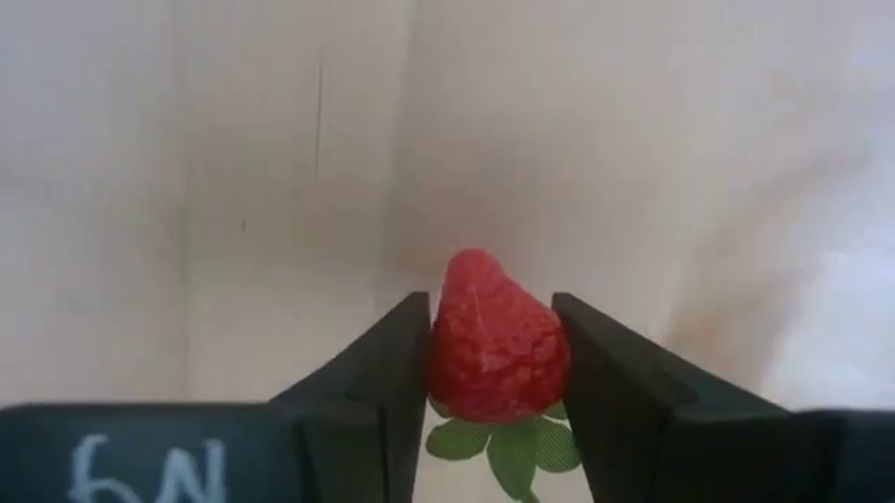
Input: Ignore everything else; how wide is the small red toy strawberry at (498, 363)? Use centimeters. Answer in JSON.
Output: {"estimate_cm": 2.7}
